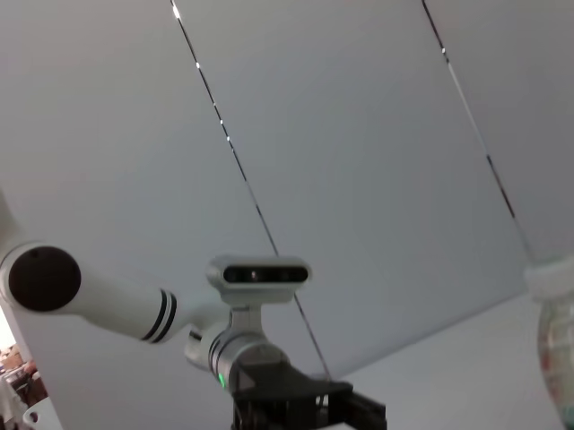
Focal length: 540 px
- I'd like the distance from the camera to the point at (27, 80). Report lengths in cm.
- 85.5 cm
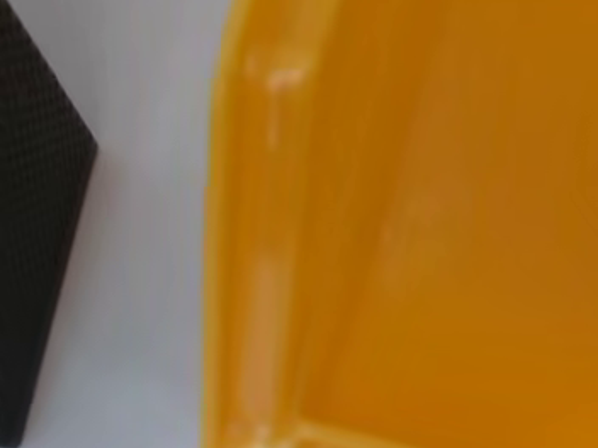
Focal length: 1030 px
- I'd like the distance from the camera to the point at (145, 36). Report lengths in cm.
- 24.2 cm
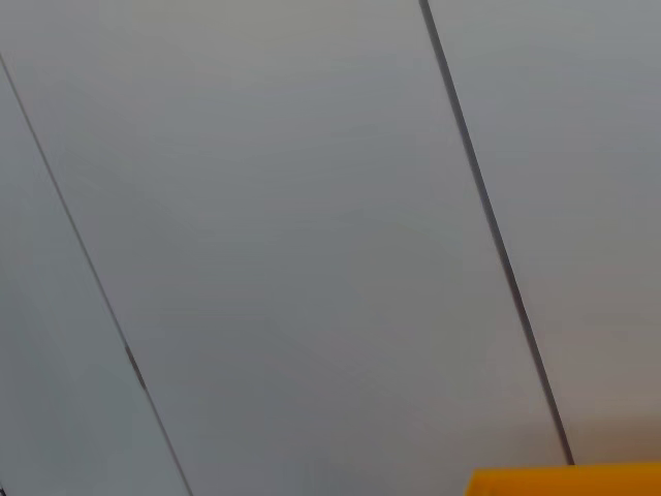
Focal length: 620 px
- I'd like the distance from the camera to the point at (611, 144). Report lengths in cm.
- 38.0 cm
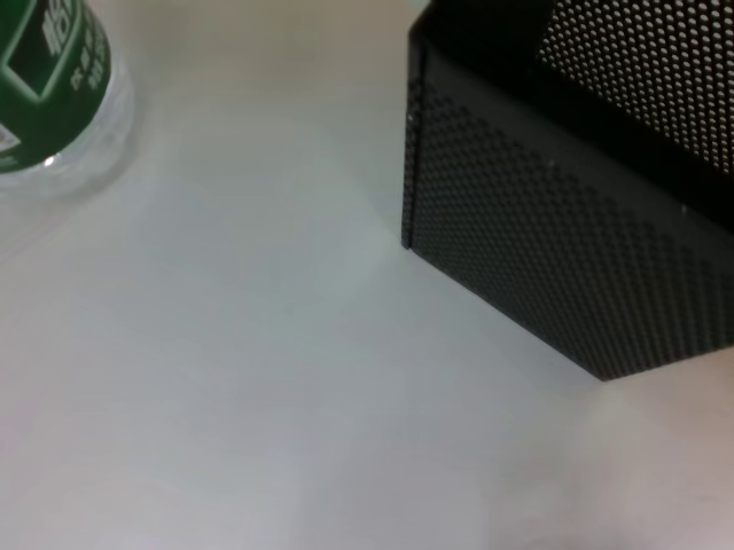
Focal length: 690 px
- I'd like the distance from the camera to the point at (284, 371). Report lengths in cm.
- 20.1 cm
